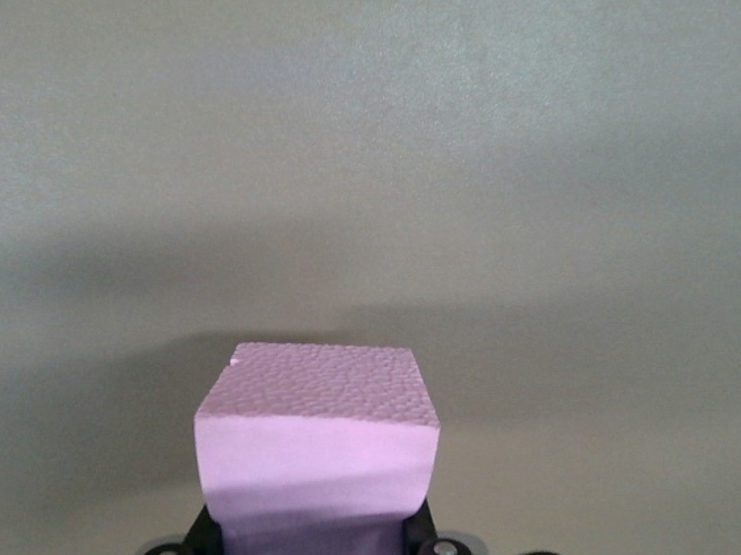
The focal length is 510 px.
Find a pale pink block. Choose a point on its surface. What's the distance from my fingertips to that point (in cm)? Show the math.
Where the fingertips would meet: pixel (319, 503), depth ≈ 16.4 cm
Pale pink block: pixel (316, 437), depth ≈ 11.6 cm
Forward = object depth - fingertip depth = 11.6 - 16.4 = -4.8 cm
Right of the fingertips ≈ 0.2 cm
Down from the fingertips ≈ -3.2 cm
Distance = √(forward² + right² + down²) = √((-4.8)² + 0.2² + (-3.2)²) = 5.8 cm
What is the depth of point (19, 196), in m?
0.21
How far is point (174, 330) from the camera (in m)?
0.23
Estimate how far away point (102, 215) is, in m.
0.21
